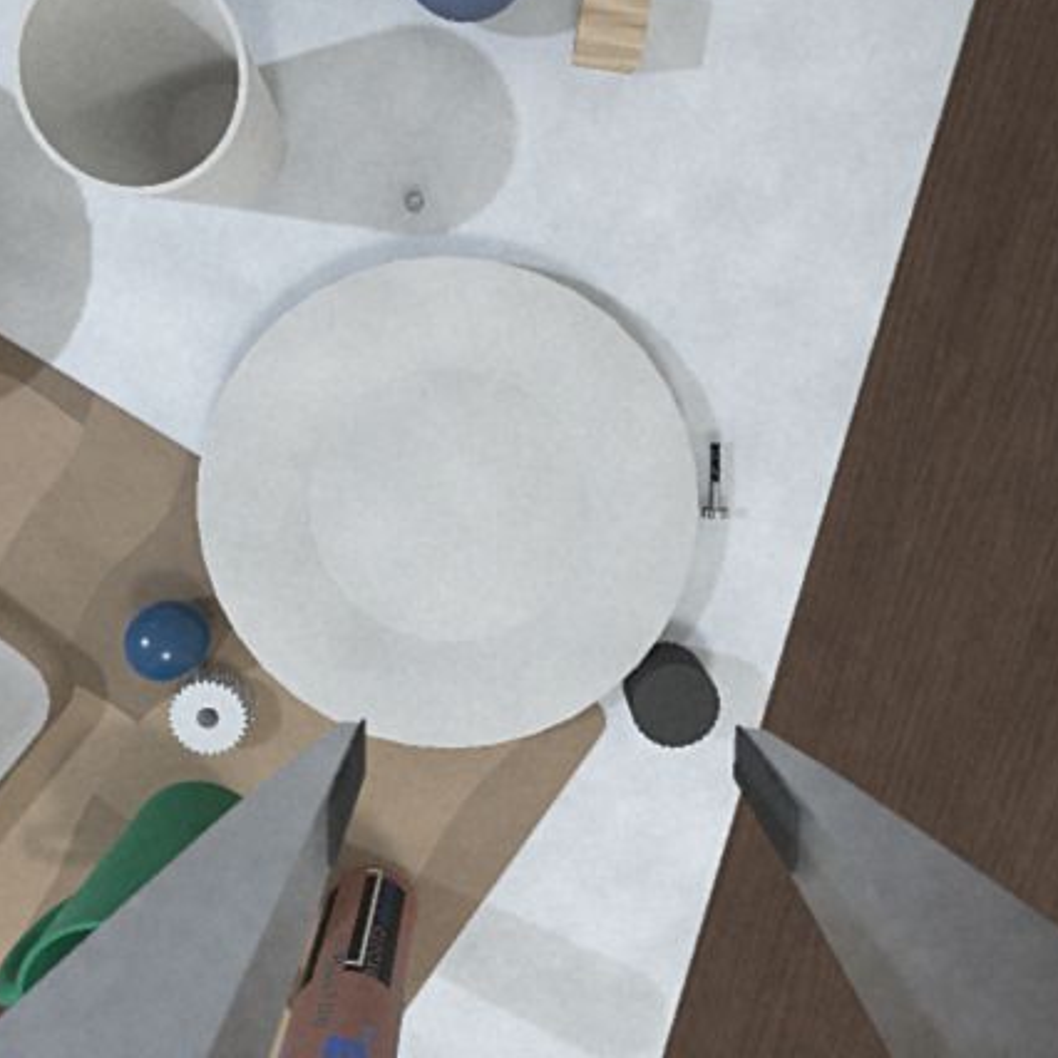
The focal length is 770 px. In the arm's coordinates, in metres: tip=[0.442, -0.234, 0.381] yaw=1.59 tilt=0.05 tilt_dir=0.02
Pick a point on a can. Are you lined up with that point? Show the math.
Can: pixel (356, 969)
Going straight down, the gripper lands at: (514, 474)
Gap right in the image ≈ -0.072 m
Gap up in the image ≈ -0.229 m
Image right, in the arm's axes = (cos(yaw), sin(yaw)) = (cos(1.59), sin(1.59)) = (-0.019, 1.000)
Image up, in the arm's axes = (-sin(yaw), cos(yaw)) = (-1.000, -0.019)
Move = gap right × image right + gap up × image up = -0.072 × (-0.019, 1.000) + (-0.229) × (-1.000, -0.019) = (0.230, -0.068) m
Target = tip + move = (0.442, -0.234) + (0.230, -0.068) = (0.672, -0.302) m
Distance to move = √(0.230² + (-0.068)²) = 0.240 m
Lined up (within 0.02 m)? 0.240 ≥ 0.02, so no
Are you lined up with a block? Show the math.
Block: pixel (612, 21)
Going straight down, the gripper lands at: (514, 474)
Gap right in the image ≈ 0.040 m
Gap up in the image ≈ 0.216 m
Image right, in the arm's axes = (cos(yaw), sin(yaw)) = (cos(1.59), sin(1.59)) = (-0.019, 1.000)
Image up, in the arm's axes = (-sin(yaw), cos(yaw)) = (-1.000, -0.019)
Move = gap right × image right + gap up × image up = 0.040 × (-0.019, 1.000) + 0.216 × (-1.000, -0.019) = (-0.217, 0.036) m
Target = tip + move = (0.442, -0.234) + (-0.217, 0.036) = (0.225, -0.198) m
Distance to move = √((-0.217)² + 0.036²) = 0.220 m
Lined up (within 0.02 m)? 0.220 ≥ 0.02, so no
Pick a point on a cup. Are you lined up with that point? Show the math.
Cup: pixel (145, 80)
Going straight down, the gripper lands at: (514, 474)
Gap right in the image ≈ -0.175 m
Gap up in the image ≈ 0.186 m
Image right, in the arm's axes = (cos(yaw), sin(yaw)) = (cos(1.59), sin(1.59)) = (-0.019, 1.000)
Image up, in the arm's axes = (-sin(yaw), cos(yaw)) = (-1.000, -0.019)
Move = gap right × image right + gap up × image up = -0.175 × (-0.019, 1.000) + 0.186 × (-1.000, -0.019) = (-0.183, -0.179) m
Target = tip + move = (0.442, -0.234) + (-0.183, -0.179) = (0.259, -0.413) m
Distance to move = √((-0.183)² + (-0.179)²) = 0.256 m
Lined up (within 0.02 m)? 0.256 ≥ 0.02, so no
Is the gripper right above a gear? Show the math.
Gear: pixel (204, 721)
Going straight down, the gripper lands at: (514, 474)
Gap right in the image ≈ -0.167 m
Gap up in the image ≈ -0.139 m
Image right, in the arm's axes = (cos(yaw), sin(yaw)) = (cos(1.59), sin(1.59)) = (-0.019, 1.000)
Image up, in the arm's axes = (-sin(yaw), cos(yaw)) = (-1.000, -0.019)
Move = gap right × image right + gap up × image up = -0.167 × (-0.019, 1.000) + (-0.139) × (-1.000, -0.019) = (0.142, -0.164) m
Target = tip + move = (0.442, -0.234) + (0.142, -0.164) = (0.584, -0.398) m
Distance to move = √(0.142² + (-0.164)²) = 0.217 m
Lined up (within 0.02 m)? 0.217 ≥ 0.02, so no
